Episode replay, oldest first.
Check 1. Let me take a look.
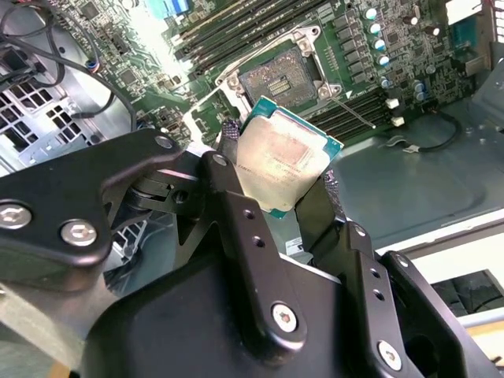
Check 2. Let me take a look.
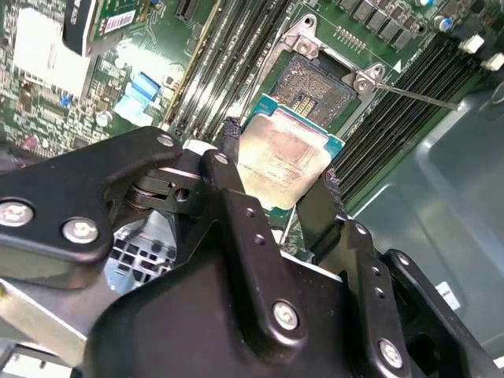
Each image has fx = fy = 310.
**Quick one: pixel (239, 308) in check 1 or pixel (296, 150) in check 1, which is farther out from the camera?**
pixel (296, 150) in check 1

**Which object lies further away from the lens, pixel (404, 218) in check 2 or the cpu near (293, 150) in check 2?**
pixel (404, 218) in check 2

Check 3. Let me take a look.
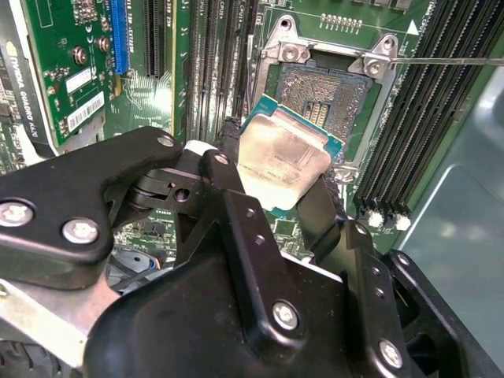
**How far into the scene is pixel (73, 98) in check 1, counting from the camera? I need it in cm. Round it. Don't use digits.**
thirty-two centimetres

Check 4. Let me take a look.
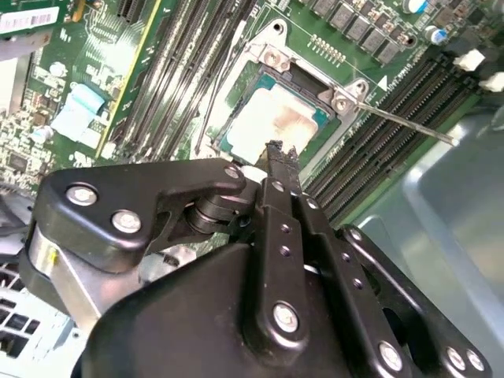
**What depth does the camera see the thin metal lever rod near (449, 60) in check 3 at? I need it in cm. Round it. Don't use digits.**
seventeen centimetres

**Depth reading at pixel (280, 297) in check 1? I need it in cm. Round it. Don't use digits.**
seven centimetres

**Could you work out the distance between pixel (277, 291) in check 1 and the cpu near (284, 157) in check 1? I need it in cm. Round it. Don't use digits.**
eight centimetres

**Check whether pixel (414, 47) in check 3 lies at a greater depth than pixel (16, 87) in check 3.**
yes

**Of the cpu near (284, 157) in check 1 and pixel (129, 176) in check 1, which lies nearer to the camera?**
pixel (129, 176) in check 1

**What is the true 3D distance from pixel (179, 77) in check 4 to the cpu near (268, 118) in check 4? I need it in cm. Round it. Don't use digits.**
five centimetres

